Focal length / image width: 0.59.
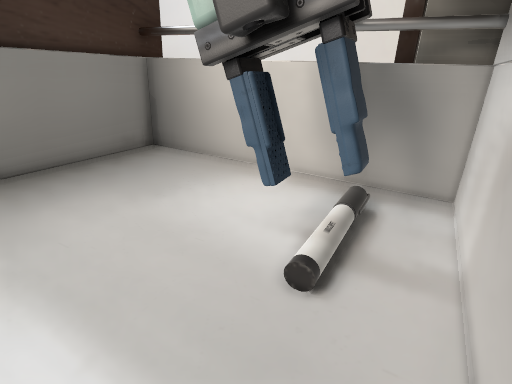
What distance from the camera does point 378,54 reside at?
2134 millimetres

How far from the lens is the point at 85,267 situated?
172mm

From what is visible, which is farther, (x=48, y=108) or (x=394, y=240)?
(x=48, y=108)

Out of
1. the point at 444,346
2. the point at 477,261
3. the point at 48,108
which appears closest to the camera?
the point at 444,346

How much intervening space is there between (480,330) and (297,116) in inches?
9.93

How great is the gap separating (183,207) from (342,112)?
0.475 ft

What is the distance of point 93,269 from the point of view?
17.0 centimetres

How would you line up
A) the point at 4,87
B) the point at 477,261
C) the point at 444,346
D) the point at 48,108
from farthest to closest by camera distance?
the point at 48,108
the point at 4,87
the point at 477,261
the point at 444,346

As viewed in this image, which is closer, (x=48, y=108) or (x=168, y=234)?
(x=168, y=234)

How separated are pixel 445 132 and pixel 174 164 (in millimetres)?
277

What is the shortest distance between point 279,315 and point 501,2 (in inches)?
12.02

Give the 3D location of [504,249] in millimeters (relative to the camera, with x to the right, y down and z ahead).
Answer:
(94, 22, 117)

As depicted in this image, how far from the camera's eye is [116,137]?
15.50 inches

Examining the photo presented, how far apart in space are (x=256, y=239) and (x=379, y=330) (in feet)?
0.31

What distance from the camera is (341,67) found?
0.16 m

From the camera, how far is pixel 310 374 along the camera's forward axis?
116mm

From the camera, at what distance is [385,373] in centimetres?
11.8

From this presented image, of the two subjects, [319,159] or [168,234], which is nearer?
[168,234]

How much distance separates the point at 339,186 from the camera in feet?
1.02

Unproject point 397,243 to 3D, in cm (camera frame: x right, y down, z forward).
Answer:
(9.6, 3.5, 21.0)

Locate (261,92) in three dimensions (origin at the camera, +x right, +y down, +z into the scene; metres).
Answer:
(0.004, -0.066, 0.204)

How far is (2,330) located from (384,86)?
311 millimetres

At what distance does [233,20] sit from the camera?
0.15m
